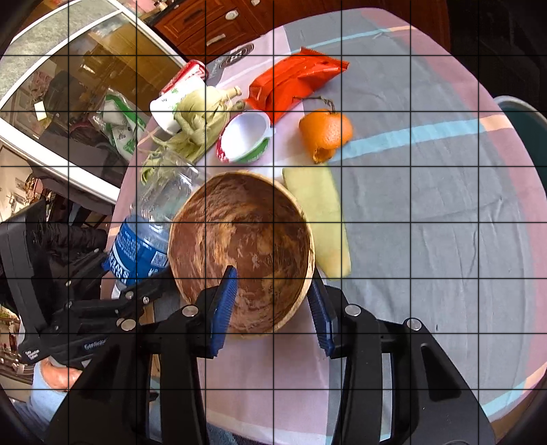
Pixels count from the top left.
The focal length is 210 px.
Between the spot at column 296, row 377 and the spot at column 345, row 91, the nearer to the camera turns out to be the spot at column 296, row 377.
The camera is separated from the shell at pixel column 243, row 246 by 148 mm.
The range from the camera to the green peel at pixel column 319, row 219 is 130 mm.
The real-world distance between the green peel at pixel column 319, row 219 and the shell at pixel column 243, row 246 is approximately 57 mm.
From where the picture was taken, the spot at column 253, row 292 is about 135 mm away.
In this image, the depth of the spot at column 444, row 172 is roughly 102 mm.
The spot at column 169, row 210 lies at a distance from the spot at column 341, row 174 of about 136 mm.
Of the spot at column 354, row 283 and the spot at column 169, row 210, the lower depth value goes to the spot at column 354, row 283.
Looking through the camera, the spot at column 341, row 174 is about 139 mm away.
